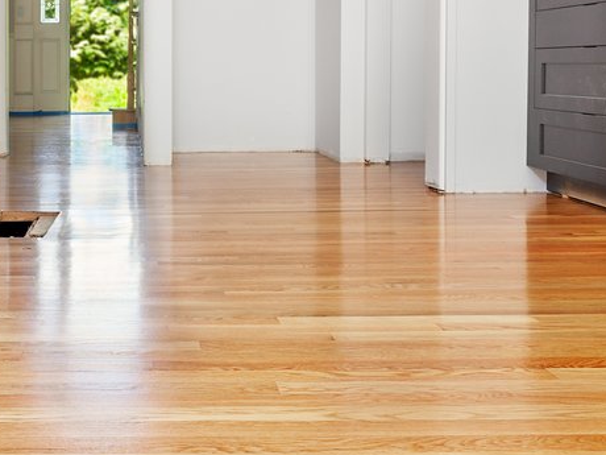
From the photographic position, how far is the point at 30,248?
407cm

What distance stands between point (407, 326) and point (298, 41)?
6.25m

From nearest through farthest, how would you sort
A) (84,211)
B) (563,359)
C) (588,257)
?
(563,359), (588,257), (84,211)

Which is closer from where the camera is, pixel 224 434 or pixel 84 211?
pixel 224 434

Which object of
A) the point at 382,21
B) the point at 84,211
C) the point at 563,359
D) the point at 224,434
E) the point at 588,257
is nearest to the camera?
the point at 224,434

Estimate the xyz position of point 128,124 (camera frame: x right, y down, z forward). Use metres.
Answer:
(-1.66, -0.98, 12.98)

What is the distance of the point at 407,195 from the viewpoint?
19.7 ft

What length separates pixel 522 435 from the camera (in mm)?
2012

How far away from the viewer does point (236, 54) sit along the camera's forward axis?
8.93 metres

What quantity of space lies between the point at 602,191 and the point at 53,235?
2272mm

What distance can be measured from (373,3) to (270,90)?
114 centimetres

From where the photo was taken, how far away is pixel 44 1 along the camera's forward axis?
15.6 metres

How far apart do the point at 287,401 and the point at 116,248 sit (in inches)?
78.3

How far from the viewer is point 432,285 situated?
3.48 metres

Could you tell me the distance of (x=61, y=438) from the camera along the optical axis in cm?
194

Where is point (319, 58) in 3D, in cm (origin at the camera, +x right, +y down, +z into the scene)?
(10, -108, 890)

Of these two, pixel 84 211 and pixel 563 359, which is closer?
pixel 563 359

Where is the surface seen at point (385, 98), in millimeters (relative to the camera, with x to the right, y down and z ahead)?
(477, -760, 8199)

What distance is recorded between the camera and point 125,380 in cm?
234

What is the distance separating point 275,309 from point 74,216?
206 cm

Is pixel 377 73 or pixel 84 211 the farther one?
pixel 377 73

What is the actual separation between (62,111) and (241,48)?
7.36 m

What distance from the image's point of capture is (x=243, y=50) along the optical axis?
894 cm
